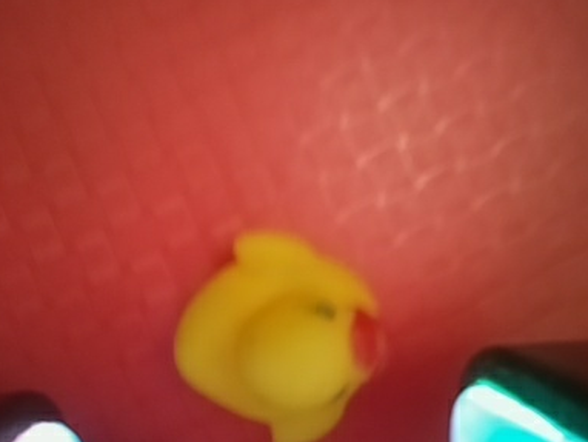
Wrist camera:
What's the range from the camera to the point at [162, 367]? 11.4 cm
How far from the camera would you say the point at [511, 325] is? 11.5 cm
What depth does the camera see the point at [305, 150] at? 11.8 cm
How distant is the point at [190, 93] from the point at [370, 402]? 8.2 cm
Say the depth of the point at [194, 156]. 11.7 cm
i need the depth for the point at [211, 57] 11.9 cm
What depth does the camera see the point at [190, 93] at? 11.8 cm
